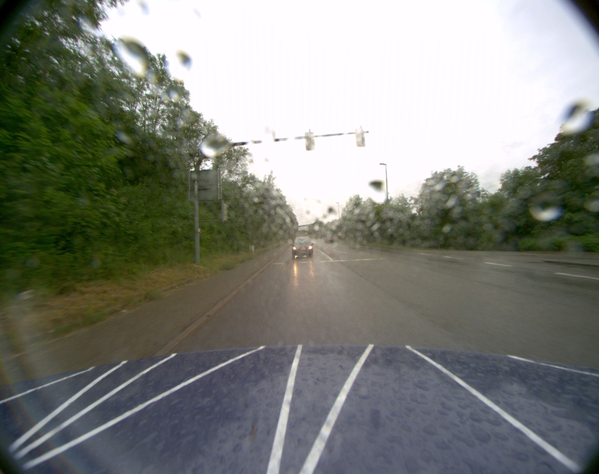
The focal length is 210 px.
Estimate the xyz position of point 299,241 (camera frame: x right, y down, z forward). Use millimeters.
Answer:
(-116, 232, 18372)

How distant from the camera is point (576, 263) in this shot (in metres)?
9.24

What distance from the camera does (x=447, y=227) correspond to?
2387cm

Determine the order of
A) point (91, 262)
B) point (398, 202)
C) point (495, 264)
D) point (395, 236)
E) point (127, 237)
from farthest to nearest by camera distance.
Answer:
point (398, 202), point (395, 236), point (495, 264), point (127, 237), point (91, 262)

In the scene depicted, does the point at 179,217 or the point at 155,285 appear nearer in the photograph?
the point at 155,285

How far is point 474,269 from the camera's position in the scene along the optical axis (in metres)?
9.17

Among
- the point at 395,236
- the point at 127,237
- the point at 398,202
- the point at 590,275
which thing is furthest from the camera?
the point at 398,202

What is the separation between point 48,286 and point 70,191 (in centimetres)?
253

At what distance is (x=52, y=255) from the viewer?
470 cm

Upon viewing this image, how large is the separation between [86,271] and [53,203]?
80.5 inches

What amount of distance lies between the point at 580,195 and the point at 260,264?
2745cm

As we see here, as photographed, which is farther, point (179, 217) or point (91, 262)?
point (179, 217)

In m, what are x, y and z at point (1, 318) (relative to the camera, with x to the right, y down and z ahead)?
(-4.87, 1.29, 3.43)

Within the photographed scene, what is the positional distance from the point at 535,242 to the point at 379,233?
15498 mm

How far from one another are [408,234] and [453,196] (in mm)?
7068

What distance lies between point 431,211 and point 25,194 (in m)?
30.1

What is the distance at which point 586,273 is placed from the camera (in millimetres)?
7775

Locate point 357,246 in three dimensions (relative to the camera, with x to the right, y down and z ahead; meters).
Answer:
(7.85, 0.97, 28.91)

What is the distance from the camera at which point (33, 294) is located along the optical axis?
4.04 m

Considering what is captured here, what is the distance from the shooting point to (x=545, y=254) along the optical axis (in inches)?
624

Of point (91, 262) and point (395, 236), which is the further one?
point (395, 236)

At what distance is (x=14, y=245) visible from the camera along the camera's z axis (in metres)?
3.92

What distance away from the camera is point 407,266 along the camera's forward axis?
10.5m
